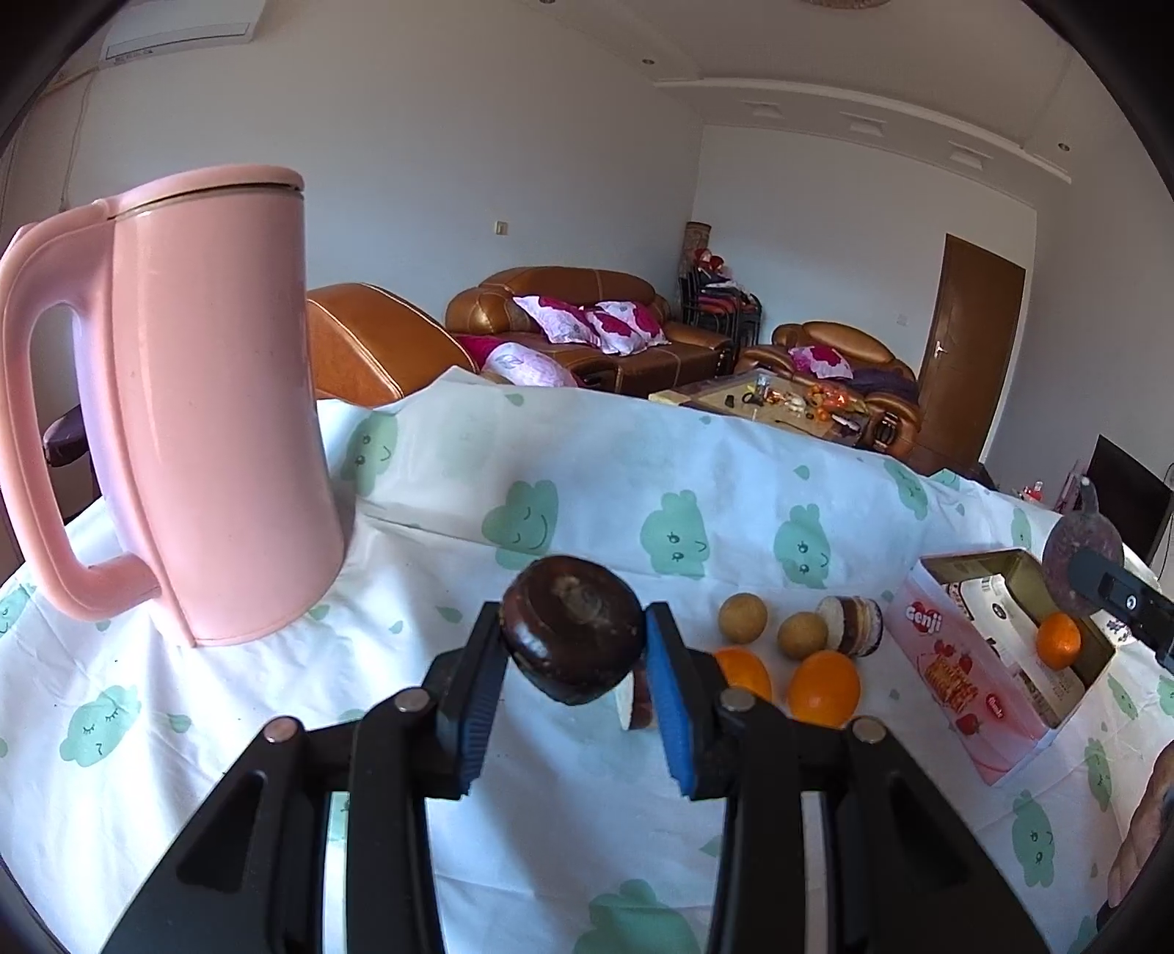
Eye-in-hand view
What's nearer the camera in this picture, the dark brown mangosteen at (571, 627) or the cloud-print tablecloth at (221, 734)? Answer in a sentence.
Out of the dark brown mangosteen at (571, 627) and the cloud-print tablecloth at (221, 734), closest to the camera is the dark brown mangosteen.
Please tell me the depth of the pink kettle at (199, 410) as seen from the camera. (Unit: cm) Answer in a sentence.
The pink kettle at (199, 410) sits 12.8 centimeters from the camera.
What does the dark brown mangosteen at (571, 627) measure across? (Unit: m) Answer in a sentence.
To fit around the dark brown mangosteen at (571, 627), the fingers should spread 0.036 meters.
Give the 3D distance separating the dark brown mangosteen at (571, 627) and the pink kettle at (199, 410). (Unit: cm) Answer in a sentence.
The segment joining the dark brown mangosteen at (571, 627) and the pink kettle at (199, 410) has a length of 16.3 centimeters.
